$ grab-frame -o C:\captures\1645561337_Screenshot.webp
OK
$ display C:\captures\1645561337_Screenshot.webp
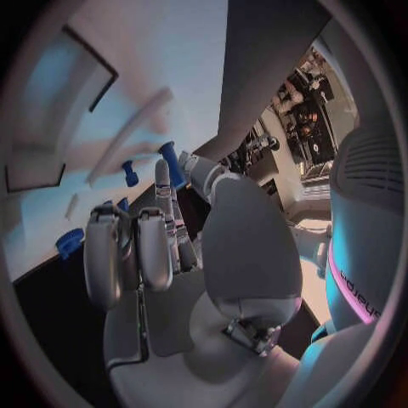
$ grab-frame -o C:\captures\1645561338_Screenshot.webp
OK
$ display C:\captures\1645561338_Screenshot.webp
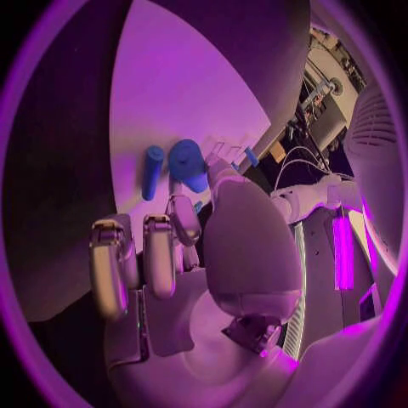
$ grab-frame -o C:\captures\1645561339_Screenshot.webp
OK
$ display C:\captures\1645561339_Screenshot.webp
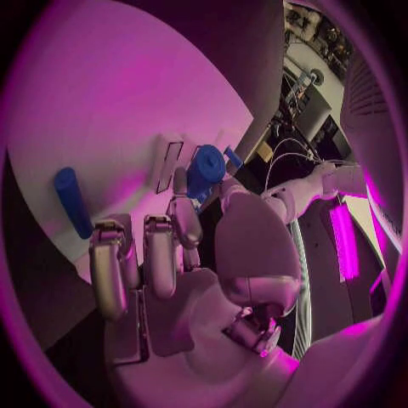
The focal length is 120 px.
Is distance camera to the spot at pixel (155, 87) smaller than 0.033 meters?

nope

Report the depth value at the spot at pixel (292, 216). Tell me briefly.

The depth is 0.317 meters.

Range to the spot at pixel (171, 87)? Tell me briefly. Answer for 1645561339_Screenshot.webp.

It's roughly 0.070 meters from the lens.

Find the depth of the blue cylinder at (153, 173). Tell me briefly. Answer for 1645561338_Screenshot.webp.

I'd estimate 0.091 meters.

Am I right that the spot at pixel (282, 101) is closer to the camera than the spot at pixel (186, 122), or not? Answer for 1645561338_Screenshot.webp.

nope

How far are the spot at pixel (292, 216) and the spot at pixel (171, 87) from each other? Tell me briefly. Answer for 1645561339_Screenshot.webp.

Looks like 0.425 meters.

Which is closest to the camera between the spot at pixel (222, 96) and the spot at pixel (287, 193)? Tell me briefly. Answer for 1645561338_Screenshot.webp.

That's the spot at pixel (222, 96).

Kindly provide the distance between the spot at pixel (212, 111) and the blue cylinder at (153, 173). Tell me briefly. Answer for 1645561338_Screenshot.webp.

Around 0.078 meters.

